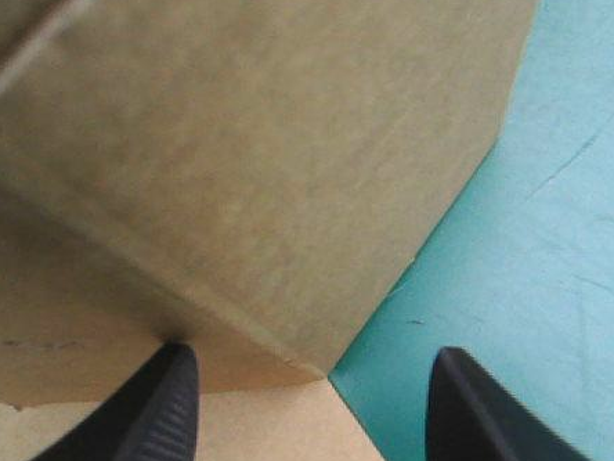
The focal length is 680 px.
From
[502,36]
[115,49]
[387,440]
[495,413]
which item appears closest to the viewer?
[115,49]

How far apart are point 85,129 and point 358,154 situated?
63mm

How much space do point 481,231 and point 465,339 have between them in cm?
3.6

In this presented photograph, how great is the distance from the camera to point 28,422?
9.61 inches

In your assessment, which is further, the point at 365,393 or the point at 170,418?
the point at 365,393

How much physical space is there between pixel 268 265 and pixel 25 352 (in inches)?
2.17

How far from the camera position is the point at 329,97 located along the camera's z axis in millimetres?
97

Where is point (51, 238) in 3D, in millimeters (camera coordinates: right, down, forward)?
(-27, 1, 73)

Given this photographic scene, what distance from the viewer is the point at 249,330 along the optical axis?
132 millimetres

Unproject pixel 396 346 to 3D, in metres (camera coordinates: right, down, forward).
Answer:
(0.029, 0.038, 0.226)

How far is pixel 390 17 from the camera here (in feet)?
0.319

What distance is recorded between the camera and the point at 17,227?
7.0cm

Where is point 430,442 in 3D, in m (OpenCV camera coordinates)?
(0.021, 0.036, 0.117)

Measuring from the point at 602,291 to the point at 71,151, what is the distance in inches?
7.62

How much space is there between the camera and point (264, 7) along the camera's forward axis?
73 millimetres

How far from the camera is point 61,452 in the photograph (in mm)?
84

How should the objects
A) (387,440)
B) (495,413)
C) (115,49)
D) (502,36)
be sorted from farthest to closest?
(387,440) > (502,36) > (495,413) > (115,49)

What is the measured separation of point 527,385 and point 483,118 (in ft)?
0.292

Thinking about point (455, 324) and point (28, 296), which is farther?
point (455, 324)

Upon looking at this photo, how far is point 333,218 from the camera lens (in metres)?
0.129

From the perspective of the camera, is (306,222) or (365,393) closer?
(306,222)

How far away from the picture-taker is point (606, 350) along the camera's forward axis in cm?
21.4
